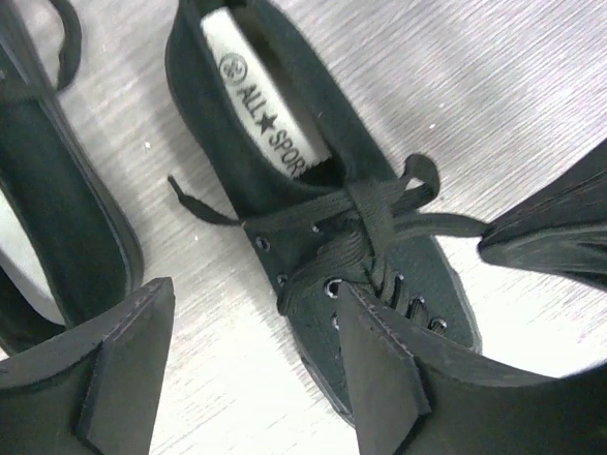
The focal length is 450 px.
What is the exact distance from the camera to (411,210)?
0.604 feet

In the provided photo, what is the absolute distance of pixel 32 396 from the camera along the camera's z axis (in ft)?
0.171

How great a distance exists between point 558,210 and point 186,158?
6.35 inches

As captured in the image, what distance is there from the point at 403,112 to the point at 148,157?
0.440ft

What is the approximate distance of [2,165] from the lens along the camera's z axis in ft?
0.528

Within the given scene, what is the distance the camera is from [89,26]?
20.6 centimetres

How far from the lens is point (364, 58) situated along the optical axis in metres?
0.232

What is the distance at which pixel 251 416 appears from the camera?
25.1 centimetres

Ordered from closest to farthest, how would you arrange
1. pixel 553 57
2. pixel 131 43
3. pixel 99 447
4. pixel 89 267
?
pixel 99 447, pixel 89 267, pixel 131 43, pixel 553 57

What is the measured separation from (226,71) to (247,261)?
9.6 cm

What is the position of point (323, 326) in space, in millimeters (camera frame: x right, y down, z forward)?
(8, 44, 201)

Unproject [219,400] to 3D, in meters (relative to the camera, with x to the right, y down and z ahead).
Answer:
(-0.047, 0.097, 0.246)

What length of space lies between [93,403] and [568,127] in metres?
0.271

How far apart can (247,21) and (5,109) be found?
109 mm

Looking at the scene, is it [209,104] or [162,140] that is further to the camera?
[162,140]

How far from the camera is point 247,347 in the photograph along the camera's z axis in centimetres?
24.4

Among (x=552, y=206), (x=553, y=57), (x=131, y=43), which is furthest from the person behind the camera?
(x=553, y=57)

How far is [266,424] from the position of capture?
25.3 centimetres

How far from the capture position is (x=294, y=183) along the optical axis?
0.557ft

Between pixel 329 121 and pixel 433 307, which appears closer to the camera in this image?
pixel 329 121

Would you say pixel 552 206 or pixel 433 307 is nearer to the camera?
pixel 552 206

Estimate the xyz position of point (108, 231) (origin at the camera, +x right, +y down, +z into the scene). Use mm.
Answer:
(-87, 2, 190)

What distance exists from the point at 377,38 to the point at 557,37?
0.321 ft
